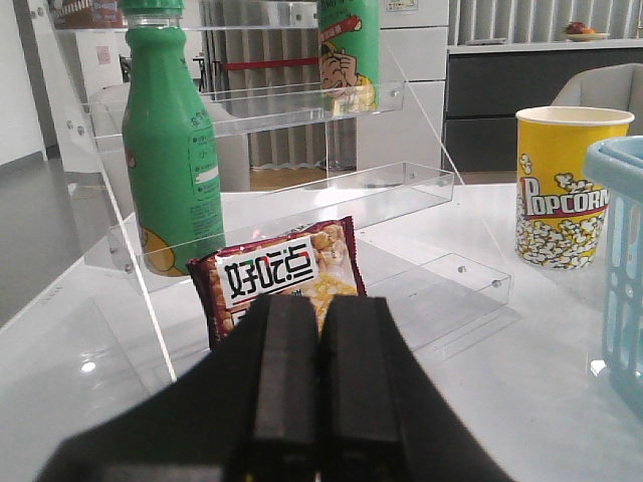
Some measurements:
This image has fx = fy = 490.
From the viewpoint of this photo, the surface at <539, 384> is 401 mm away.
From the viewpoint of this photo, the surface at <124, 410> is 389 mm away.
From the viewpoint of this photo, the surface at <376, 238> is 707 mm away.
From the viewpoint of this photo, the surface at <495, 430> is 356 mm away.
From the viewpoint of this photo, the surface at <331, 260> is 398 mm away.
